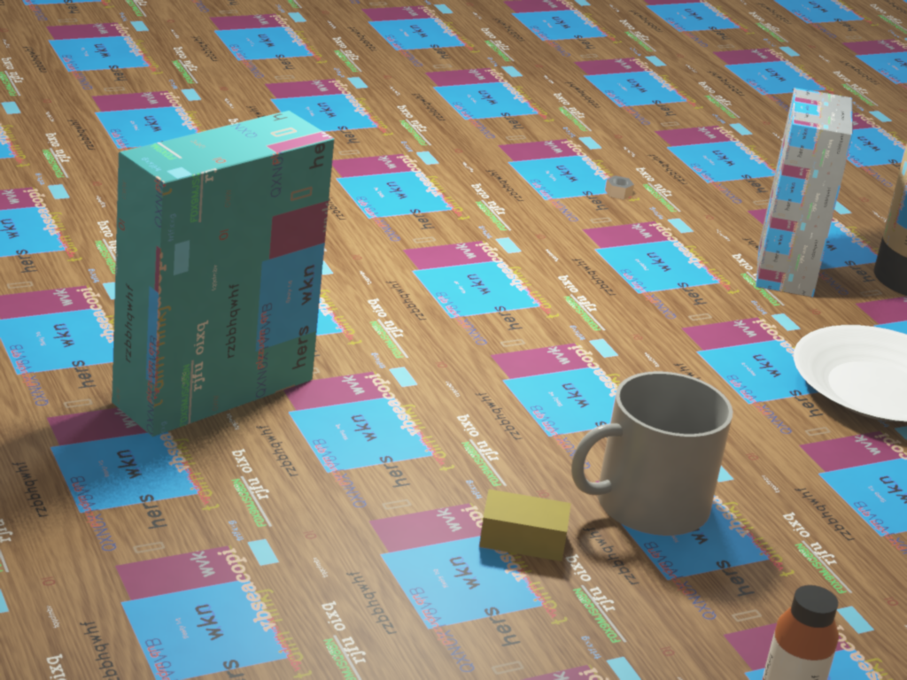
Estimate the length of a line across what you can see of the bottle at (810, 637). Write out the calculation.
Physical size ≈ 4.2 cm
Endpoints: (775, 628), (837, 645)
Apparent size = √((837 - 775)² + (645 - 628)²) = 64 px
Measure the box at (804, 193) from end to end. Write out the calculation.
Physical size ≈ 19.6 cm
Endpoints: (782, 291), (827, 94)
Apparent size = √((827 - 782)² + (291 - 94)²) = 202 px
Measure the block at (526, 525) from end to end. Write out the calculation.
Physical size ≈ 6.3 cm
Endpoints: (483, 518), (566, 532)
Apparent size = √((566 - 483)² + (532 - 518)²) = 84 px
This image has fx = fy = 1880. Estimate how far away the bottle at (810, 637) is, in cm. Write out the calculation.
Depth = focal length × physical size / apparent size = 1880 × 4.2 / 64 = 123.4 cm
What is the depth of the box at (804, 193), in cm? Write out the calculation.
Depth = focal length × physical size / apparent size = 1880 × 19.6 / 202 = 182.4 cm
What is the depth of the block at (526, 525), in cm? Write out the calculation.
Depth = focal length × physical size / apparent size = 1880 × 6.3 / 84 = 141.0 cm
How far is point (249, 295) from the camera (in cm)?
150.6
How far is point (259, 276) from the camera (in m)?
1.50
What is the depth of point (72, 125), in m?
1.98
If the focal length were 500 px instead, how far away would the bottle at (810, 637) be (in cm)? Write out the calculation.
Depth = focal length × physical size / apparent size = 500 × 4.2 / 64 = 32.8 cm
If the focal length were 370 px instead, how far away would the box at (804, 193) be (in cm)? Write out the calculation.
Depth = focal length × physical size / apparent size = 370 × 19.6 / 202 = 35.9 cm
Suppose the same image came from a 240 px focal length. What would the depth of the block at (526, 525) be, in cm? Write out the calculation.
Depth = focal length × physical size / apparent size = 240 × 6.3 / 84 = 18.0 cm
